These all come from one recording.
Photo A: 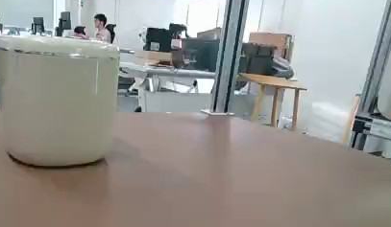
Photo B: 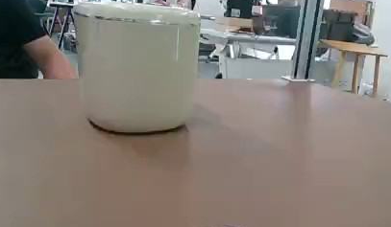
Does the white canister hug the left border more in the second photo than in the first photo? no
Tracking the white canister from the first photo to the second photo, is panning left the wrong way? yes
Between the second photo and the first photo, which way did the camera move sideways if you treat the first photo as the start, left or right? left
